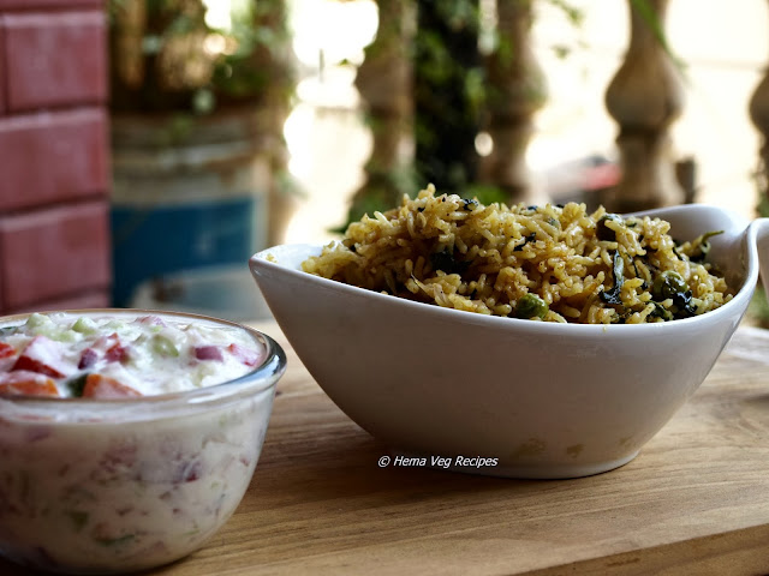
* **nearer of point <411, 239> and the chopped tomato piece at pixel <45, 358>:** the chopped tomato piece at pixel <45, 358>
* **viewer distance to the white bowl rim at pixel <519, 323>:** 21 in
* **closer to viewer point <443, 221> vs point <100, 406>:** point <100, 406>
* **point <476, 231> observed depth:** 23 in
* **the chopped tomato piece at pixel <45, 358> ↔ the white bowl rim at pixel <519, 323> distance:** 6 in
